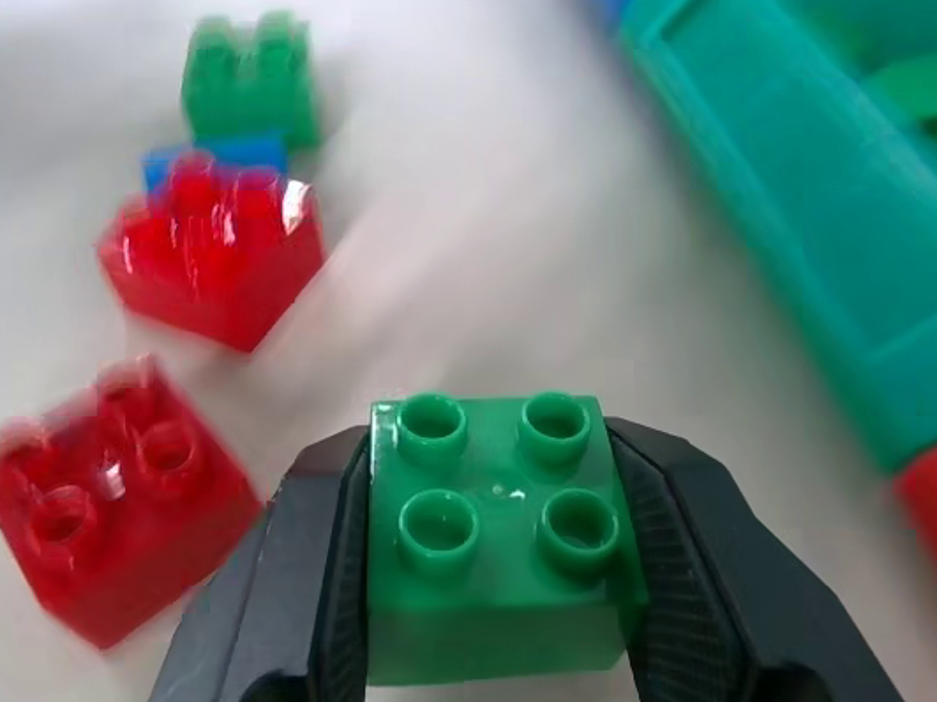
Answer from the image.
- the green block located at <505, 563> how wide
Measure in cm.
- Roughly 3.1 centimeters.
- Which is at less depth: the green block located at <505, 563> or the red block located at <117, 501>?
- The green block.
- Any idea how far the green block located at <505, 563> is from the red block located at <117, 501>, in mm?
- Roughly 60 millimeters.
